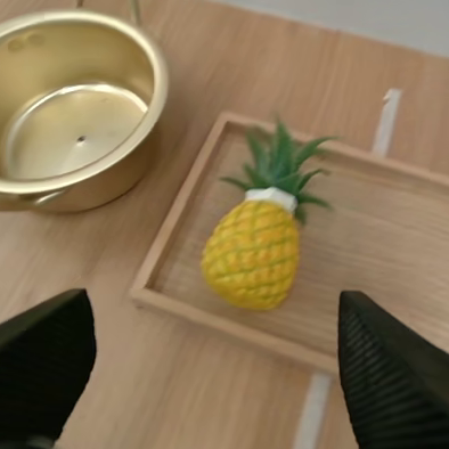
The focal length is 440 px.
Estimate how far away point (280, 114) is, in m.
0.382
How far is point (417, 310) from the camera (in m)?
0.295
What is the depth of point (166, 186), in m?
0.347
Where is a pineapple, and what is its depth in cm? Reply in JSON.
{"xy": [252, 250], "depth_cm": 25.3}
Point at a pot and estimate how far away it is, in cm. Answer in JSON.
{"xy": [41, 113], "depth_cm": 37.0}
